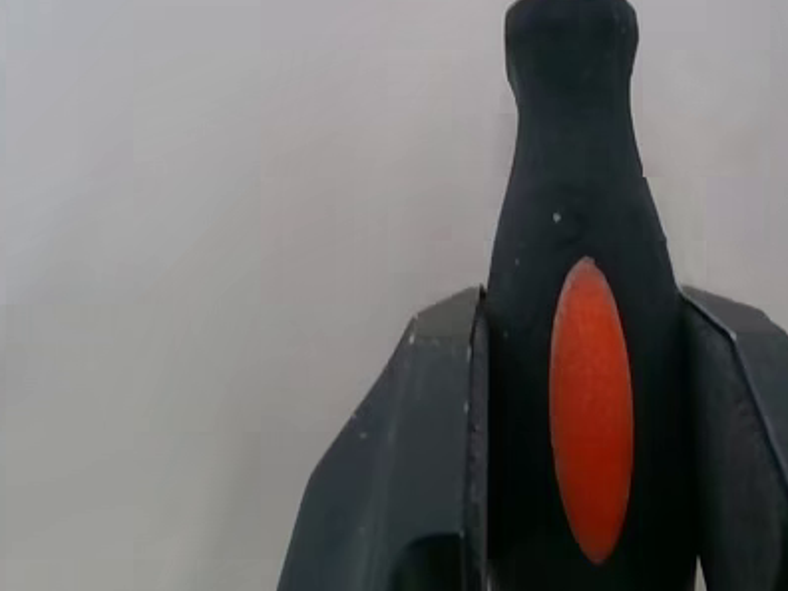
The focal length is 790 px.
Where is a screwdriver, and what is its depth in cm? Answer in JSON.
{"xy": [590, 391], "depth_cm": 7.8}
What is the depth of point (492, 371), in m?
0.082
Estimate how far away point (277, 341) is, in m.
0.128
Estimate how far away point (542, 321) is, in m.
0.082
